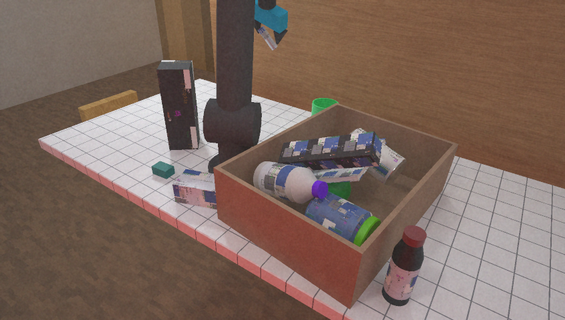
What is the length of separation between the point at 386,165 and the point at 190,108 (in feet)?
1.54

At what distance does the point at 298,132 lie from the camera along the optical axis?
2.575 feet

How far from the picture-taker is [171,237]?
1.85 metres

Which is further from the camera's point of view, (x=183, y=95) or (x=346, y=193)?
(x=183, y=95)

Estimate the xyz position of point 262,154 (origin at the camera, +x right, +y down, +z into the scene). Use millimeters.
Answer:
(-41, -11, 711)

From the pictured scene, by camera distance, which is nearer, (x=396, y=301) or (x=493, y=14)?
(x=396, y=301)

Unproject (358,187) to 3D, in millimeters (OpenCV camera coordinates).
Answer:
(169, 60, 789)

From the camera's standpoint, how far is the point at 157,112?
1083 mm

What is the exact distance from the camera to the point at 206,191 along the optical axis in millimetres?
693

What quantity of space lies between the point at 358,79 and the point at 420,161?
0.39 m

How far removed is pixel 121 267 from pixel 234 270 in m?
0.54

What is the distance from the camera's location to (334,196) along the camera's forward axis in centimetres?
62.8

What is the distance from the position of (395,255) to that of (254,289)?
121.8cm

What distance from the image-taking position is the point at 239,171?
675mm

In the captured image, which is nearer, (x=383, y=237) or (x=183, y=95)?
(x=383, y=237)

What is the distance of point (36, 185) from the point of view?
218.4 centimetres

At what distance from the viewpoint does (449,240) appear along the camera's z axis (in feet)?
2.17

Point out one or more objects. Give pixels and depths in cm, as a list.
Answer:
- bottle (288,182): 62.1 cm
- box (334,152): 61.3 cm
- block (163,169): 79.0 cm
